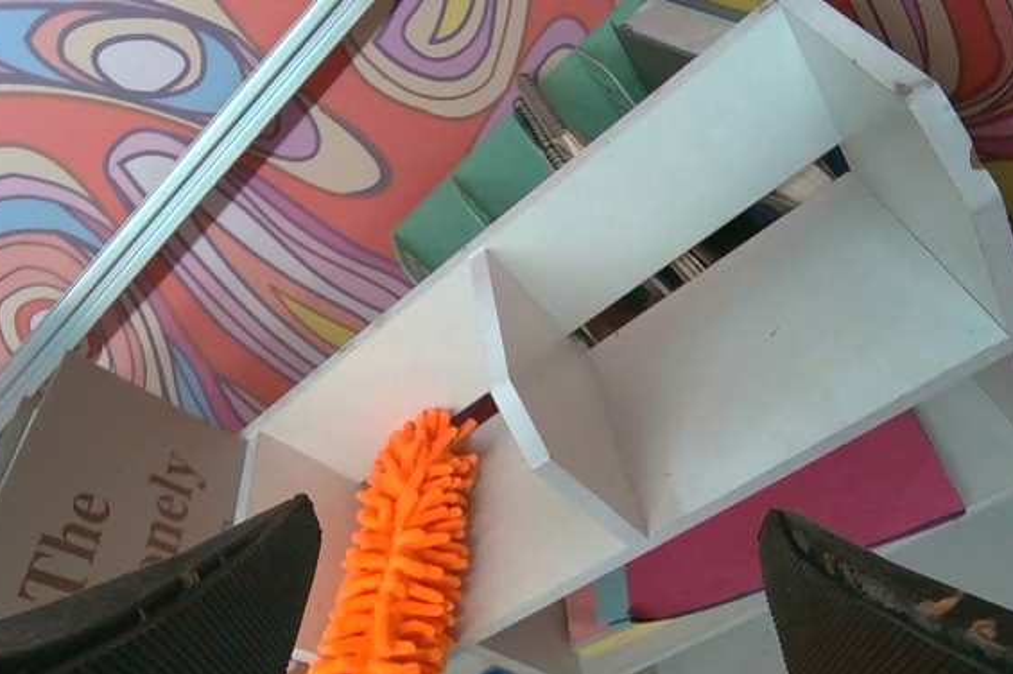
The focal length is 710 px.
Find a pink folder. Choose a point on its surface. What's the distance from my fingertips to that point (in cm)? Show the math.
Where the fingertips would meet: pixel (537, 520), depth: about 14.9 cm
Pink folder: pixel (875, 492), depth: about 41.6 cm
Forward = object depth - fingertip depth = 41.6 - 14.9 = 26.7 cm
Right of the fingertips: about 19.6 cm
Down from the fingertips: about 1.4 cm
Straight-line distance = sqrt(forward^2 + right^2 + down^2) = sqrt(26.7^2 + 19.6^2 + 1.4^2) = 33.2 cm
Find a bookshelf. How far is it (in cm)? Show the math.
Location: (875, 305)
Opposite edges: (468, 646), (1003, 209)
Size in pixels = sqrt((1003 - 468)^2 + (646 - 209)^2) = 691 px
Actual size: about 33.0 cm
Depth = focal length * actual size / size in pixels = 710 * 33.0 / 691 = 33.9 cm
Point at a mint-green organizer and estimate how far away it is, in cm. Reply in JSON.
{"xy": [592, 88], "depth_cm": 64.9}
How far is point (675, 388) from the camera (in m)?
0.396
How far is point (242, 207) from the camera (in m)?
0.641
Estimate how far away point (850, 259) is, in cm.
36.3
